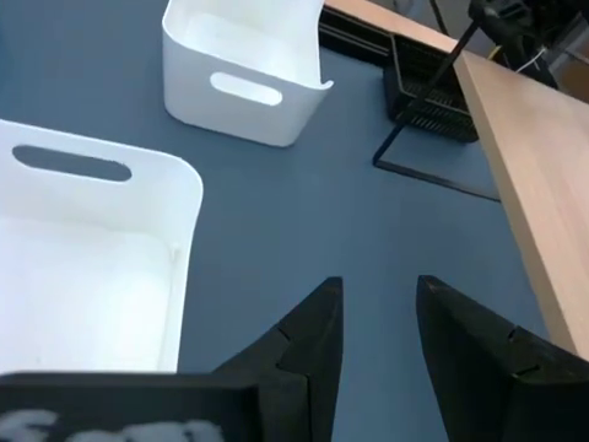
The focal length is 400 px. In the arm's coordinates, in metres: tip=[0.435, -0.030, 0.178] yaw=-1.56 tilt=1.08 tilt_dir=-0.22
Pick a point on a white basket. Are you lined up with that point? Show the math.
White basket: at (244, 87)
Going straight down, the gripper lands at: (240, 425)
Error right in the image ≈ -0.047 m
Error up in the image ≈ 0.235 m
Image right, in the arm's axes = (cos(yaw), sin(yaw)) = (cos(-1.56), sin(-1.56)) = (0.011, -1.000)
Image up, in the arm's axes = (-sin(yaw), cos(yaw)) = (1.000, 0.011)
Move = error right × image right + error up × image up = -0.047 × (0.011, -1.000) + 0.235 × (1.000, 0.011) = (0.234, 0.050) m
Goal = tip + move = (0.435, -0.030) + (0.234, 0.050) = (0.669, 0.020) m
Distance to move = √(0.234² + 0.050²) = 0.239 m
Lined up (within 0.02 m)? 0.239 ≥ 0.02, so no
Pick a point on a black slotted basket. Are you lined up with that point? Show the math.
Black slotted basket: at (443, 118)
Going straight down, the gripper lands at: (240, 425)
Error right in the image ≈ 0.177 m
Error up in the image ≈ 0.335 m
Image right, in the arm's axes = (cos(yaw), sin(yaw)) = (cos(-1.56), sin(-1.56)) = (0.011, -1.000)
Image up, in the arm's axes = (-sin(yaw), cos(yaw)) = (1.000, 0.011)
Move = error right × image right + error up × image up = 0.177 × (0.011, -1.000) + 0.335 × (1.000, 0.011) = (0.337, -0.173) m
Goal = tip + move = (0.435, -0.030) + (0.337, -0.173) = (0.772, -0.203) m
Distance to move = √(0.337² + (-0.173)²) = 0.379 m
Lined up (within 0.02 m)? 0.379 ≥ 0.02, so no
